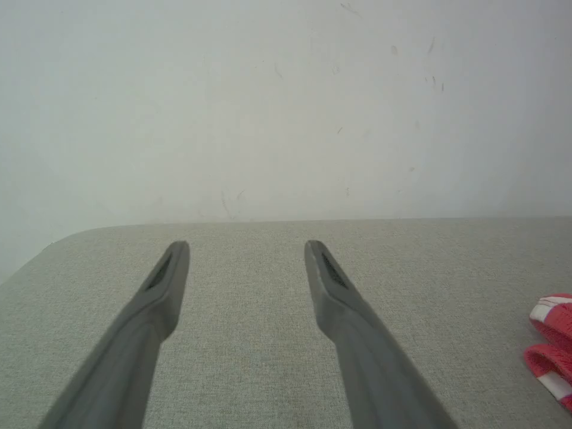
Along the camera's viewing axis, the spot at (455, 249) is 39.3 centimeters out.
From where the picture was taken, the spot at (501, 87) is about 57.1 centimeters away.
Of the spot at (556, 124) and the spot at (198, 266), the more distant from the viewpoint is the spot at (556, 124).
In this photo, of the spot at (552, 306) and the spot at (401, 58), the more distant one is the spot at (401, 58).
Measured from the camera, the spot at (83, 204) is 63.4 centimeters away.
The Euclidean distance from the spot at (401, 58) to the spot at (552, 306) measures 46.0 centimeters.
